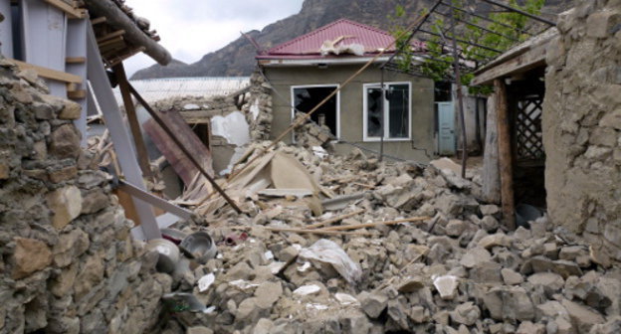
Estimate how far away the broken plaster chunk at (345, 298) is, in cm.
360.9
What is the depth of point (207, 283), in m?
3.670
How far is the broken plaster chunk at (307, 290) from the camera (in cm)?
372.9
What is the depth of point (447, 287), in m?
3.645
